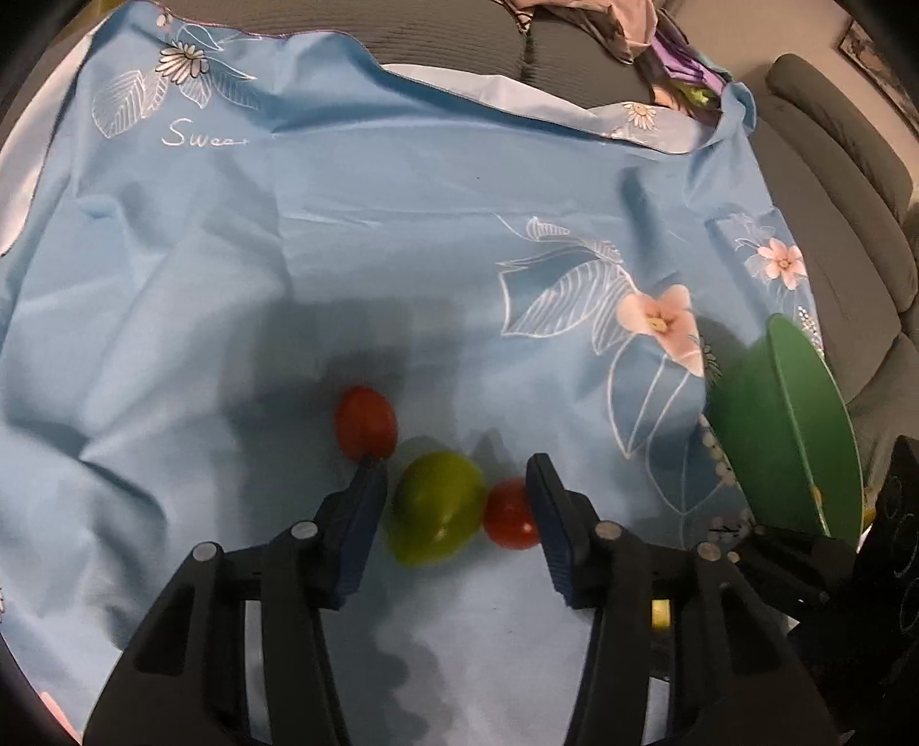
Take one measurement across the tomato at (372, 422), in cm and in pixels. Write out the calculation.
Actual size ≈ 2.3 cm
Endpoints: (335, 427), (396, 419)
Size in pixels = √((396 - 335)² + (427 - 419)²) = 62 px
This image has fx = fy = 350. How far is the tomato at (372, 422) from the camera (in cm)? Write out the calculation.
Distance = focal length · actual size / size in pixels = 350 · 2.3 / 62 = 13.0 cm
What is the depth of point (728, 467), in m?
0.151
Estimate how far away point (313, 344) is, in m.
0.119
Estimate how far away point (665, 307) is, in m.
0.218
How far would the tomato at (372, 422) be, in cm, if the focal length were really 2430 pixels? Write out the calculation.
Distance = focal length · actual size / size in pixels = 2430 · 2.3 / 62 = 90.1 cm
